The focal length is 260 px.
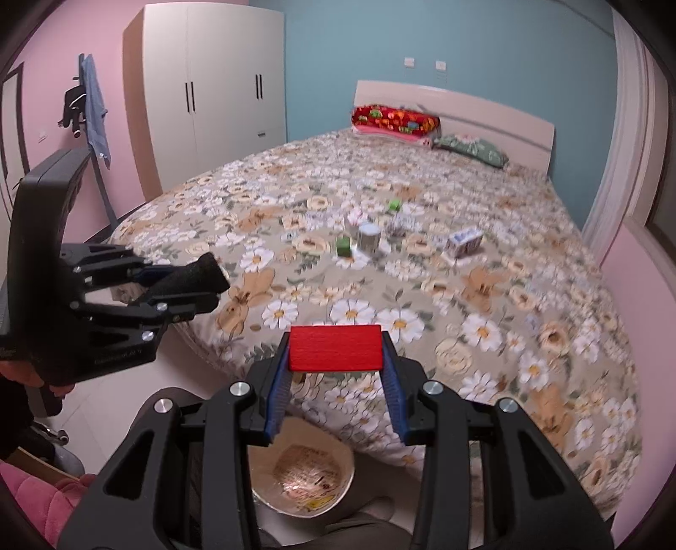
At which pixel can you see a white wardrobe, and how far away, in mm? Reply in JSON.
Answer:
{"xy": [203, 97], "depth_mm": 1584}

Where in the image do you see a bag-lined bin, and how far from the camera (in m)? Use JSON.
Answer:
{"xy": [302, 478], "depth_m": 0.613}

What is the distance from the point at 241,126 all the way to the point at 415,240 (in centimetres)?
227.5

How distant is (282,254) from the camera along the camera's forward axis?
0.570 meters

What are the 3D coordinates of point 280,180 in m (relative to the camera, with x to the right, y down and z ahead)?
(-0.219, -0.389, 0.978)

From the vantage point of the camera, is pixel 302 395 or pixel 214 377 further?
pixel 214 377

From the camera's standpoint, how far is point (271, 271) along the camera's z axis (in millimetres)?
524

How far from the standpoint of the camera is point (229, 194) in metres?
0.879

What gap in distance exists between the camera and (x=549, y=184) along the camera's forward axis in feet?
4.286

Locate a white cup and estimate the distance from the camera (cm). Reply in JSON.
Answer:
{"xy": [369, 241], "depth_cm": 56.0}

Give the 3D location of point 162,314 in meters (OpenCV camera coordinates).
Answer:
(-0.104, 0.022, 0.131)

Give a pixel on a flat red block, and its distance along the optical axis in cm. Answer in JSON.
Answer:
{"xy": [335, 348], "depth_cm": 10.6}

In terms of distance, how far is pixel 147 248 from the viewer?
22.78 inches

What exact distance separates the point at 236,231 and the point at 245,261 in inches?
5.82

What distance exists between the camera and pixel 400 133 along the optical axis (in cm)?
161.2

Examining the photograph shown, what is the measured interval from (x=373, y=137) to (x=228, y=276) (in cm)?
166.1

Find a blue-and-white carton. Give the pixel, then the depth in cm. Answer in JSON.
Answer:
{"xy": [465, 242], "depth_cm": 57.1}

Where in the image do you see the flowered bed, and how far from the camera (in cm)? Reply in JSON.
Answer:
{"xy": [486, 322], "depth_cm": 41.5}

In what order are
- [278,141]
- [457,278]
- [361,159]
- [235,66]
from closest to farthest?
[457,278] → [361,159] → [235,66] → [278,141]

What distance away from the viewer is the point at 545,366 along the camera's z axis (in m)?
0.340

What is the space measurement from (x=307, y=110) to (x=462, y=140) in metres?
1.676

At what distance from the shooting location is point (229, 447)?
0.052 meters

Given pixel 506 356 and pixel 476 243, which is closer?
pixel 506 356
